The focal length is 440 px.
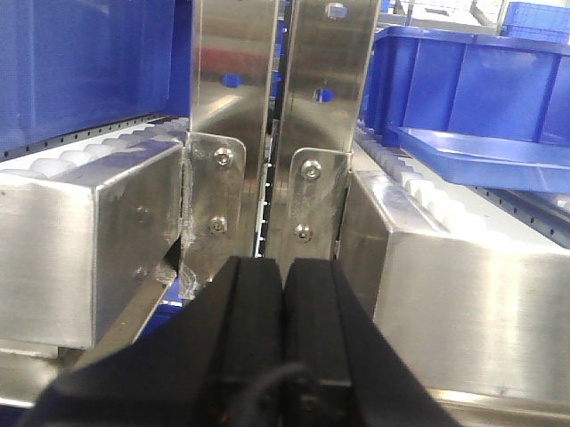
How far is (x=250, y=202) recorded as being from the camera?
287mm

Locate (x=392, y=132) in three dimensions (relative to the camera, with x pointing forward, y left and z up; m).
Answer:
(0.628, -0.168, 0.087)

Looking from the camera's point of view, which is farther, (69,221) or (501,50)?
(501,50)

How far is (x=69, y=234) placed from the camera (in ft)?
0.514

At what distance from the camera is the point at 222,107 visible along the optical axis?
270 mm

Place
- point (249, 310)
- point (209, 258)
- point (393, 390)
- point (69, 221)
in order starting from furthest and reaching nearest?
point (209, 258) → point (69, 221) → point (249, 310) → point (393, 390)

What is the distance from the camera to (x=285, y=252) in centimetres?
30.1

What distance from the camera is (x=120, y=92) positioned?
50.5 centimetres

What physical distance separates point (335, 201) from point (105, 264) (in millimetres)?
162

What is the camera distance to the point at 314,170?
0.908 feet

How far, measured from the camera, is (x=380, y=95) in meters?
0.677

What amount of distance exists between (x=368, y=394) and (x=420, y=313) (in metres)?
0.103

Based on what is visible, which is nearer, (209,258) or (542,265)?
(542,265)

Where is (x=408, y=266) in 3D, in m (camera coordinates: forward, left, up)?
(0.148, -0.045, -0.024)

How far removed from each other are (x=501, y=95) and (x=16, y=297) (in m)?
0.678

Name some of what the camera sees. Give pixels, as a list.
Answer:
- tray (485, 159)

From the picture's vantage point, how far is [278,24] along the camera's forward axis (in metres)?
0.272

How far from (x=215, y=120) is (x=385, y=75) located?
46.2cm
